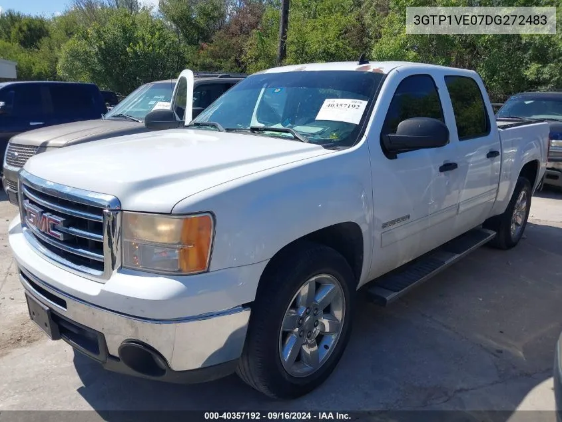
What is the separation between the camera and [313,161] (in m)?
2.71

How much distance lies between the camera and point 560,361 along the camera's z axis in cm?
215

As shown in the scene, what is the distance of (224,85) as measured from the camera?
8.02m

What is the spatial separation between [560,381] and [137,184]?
2091 millimetres

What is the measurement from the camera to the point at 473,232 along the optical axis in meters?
4.99

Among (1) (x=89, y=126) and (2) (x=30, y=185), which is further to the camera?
(1) (x=89, y=126)

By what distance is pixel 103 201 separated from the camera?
223 centimetres

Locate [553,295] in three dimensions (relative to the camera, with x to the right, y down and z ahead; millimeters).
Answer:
(2498, 777, 4420)

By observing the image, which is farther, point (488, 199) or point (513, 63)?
point (513, 63)

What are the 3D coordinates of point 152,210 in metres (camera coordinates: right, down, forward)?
(-0.58, 0.00, 2.15)

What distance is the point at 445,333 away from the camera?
12.1 ft

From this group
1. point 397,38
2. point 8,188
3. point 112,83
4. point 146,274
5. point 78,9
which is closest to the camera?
point 146,274

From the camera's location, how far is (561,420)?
207cm

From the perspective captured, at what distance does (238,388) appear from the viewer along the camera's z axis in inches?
117

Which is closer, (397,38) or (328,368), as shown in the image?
(328,368)

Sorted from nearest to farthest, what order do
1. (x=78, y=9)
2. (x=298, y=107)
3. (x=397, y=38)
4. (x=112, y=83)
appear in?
(x=298, y=107)
(x=397, y=38)
(x=112, y=83)
(x=78, y=9)

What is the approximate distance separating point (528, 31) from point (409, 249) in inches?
542

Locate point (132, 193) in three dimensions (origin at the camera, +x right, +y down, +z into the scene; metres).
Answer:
(-0.68, -0.08, 2.22)

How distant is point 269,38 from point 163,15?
18405 millimetres

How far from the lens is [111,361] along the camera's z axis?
7.61ft

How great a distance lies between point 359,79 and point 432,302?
2053 millimetres

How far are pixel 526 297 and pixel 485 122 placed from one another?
165cm

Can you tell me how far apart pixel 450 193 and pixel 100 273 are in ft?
8.93
